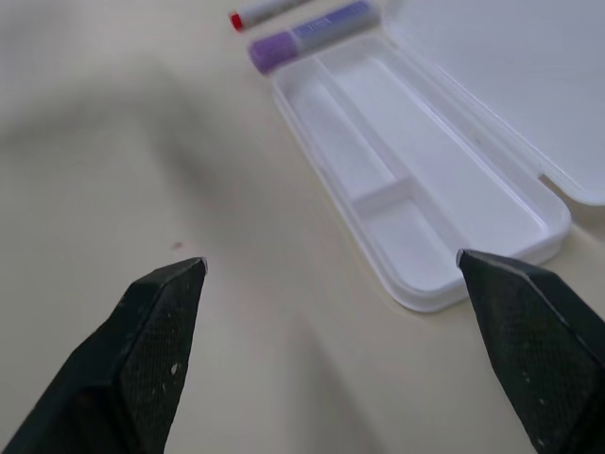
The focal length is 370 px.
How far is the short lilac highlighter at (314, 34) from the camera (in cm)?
29.3
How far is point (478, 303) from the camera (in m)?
0.093
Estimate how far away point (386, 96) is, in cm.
27.9
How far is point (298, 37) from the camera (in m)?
0.302
